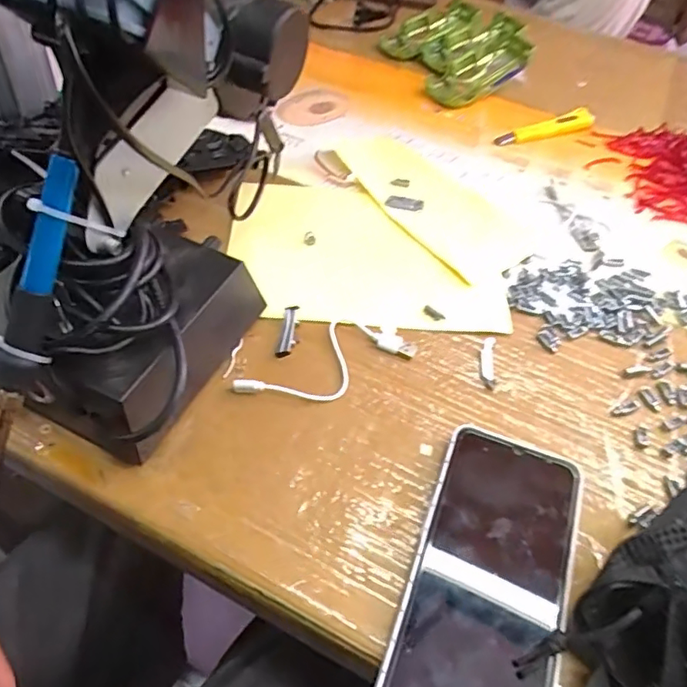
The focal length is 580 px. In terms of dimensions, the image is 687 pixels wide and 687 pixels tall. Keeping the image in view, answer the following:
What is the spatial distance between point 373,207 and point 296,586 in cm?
32.2

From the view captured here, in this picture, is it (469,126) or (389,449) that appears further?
(469,126)

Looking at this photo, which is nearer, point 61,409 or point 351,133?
point 61,409

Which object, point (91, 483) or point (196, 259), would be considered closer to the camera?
point (91, 483)

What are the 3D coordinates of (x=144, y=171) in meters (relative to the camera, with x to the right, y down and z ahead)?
(-0.106, -0.092, 0.307)

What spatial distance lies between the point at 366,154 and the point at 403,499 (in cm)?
35.7

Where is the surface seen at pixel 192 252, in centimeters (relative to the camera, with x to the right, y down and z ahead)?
(-9.7, -5.8, 37.0)

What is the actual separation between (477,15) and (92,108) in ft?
2.053

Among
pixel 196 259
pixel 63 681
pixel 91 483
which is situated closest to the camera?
pixel 91 483

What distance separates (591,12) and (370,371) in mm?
1154

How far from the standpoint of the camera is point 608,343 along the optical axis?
0.424 meters

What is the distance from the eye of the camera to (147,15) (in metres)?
0.238

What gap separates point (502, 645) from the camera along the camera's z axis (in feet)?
0.912

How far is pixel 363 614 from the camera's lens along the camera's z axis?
30.2 centimetres

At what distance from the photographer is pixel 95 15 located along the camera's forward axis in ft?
0.750

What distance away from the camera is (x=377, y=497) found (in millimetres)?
330

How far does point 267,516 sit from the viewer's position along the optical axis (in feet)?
1.049

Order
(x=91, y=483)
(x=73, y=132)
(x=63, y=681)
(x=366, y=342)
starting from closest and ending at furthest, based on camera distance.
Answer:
(x=73, y=132)
(x=91, y=483)
(x=366, y=342)
(x=63, y=681)

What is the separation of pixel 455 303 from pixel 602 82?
1.548 ft

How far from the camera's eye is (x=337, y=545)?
0.315 meters

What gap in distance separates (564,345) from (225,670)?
1.314 feet

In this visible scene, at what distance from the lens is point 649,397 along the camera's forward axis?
0.394 meters

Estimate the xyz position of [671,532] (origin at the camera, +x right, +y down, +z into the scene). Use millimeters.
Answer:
(154, 89, 271)
